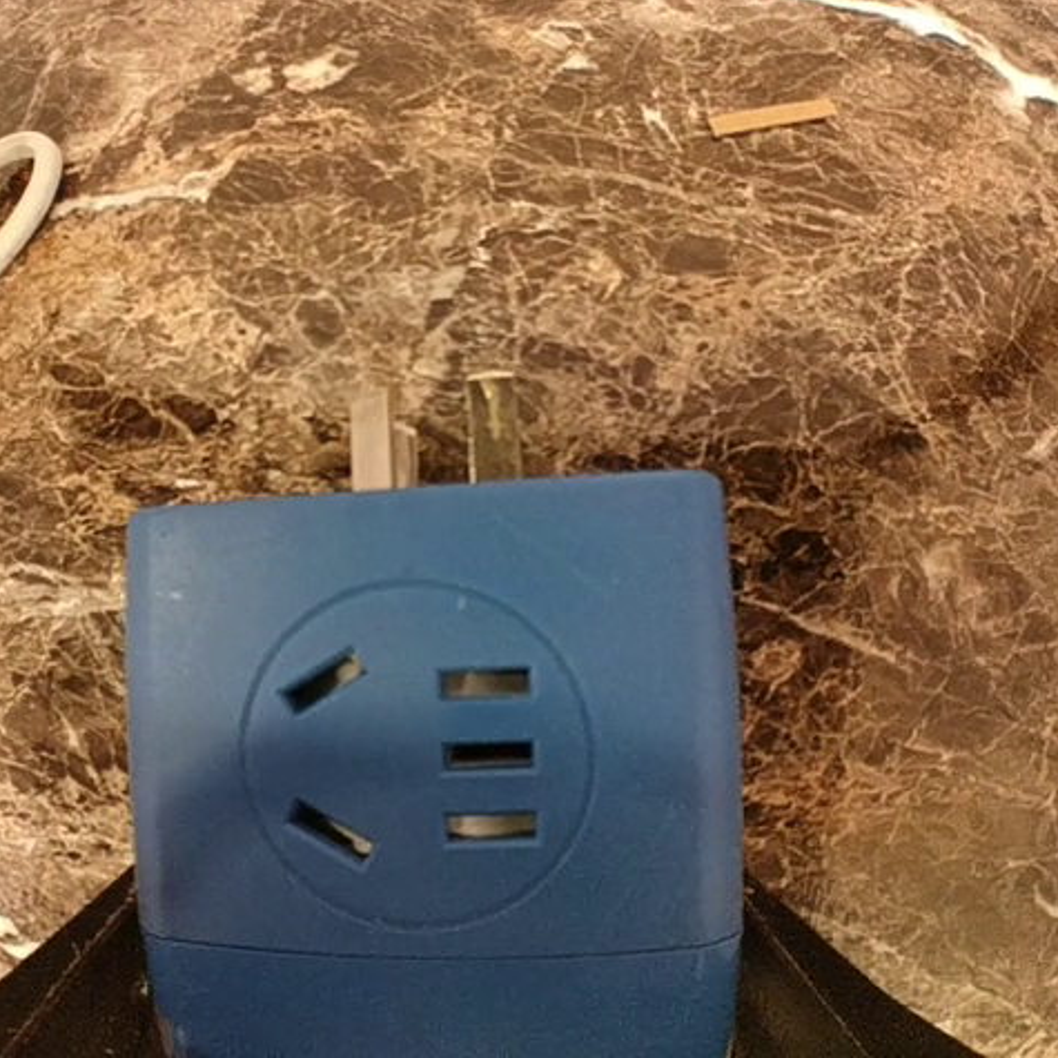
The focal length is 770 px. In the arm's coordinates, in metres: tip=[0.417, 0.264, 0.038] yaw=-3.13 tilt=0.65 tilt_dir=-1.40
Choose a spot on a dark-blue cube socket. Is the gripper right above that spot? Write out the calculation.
Dark-blue cube socket: at (437, 725)
Where the gripper would land: (440, 913)
Gap right in the image ≈ 0.004 m
Gap up in the image ≈ 0.029 m
Image right, in the arm's axes = (cos(yaw), sin(yaw)) = (cos(-3.13), sin(-3.13)) = (-1.000, -0.012)
Image up, in the arm's axes = (-sin(yaw), cos(yaw)) = (0.012, -1.000)
Move = gap right × image right + gap up × image up = 0.004 × (-1.000, -0.012) + 0.029 × (0.012, -1.000) = (-0.004, -0.029) m
Target = tip + move = (0.417, 0.264) + (-0.004, -0.029) = (0.413, 0.235) m
Length of the move = √((-0.004)² + (-0.029)²) = 0.029 m
Lined up (within 0.02 m)? 0.029 ≥ 0.02, so no
